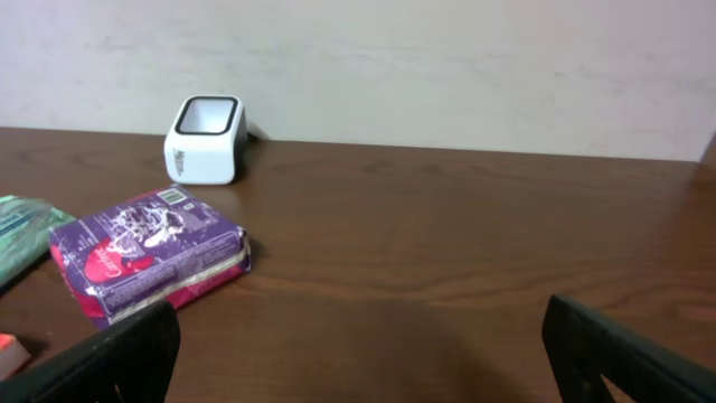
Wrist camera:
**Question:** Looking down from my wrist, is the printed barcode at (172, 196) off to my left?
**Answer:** Yep

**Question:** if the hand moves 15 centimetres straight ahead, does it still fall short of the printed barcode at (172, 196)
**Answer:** Yep

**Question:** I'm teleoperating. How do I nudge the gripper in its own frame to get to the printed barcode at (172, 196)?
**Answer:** 17.8 centimetres left, 7.1 centimetres down, 24.7 centimetres forward

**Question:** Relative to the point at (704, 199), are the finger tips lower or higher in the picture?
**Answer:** Lower

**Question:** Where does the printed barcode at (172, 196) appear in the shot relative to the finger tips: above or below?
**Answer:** Above

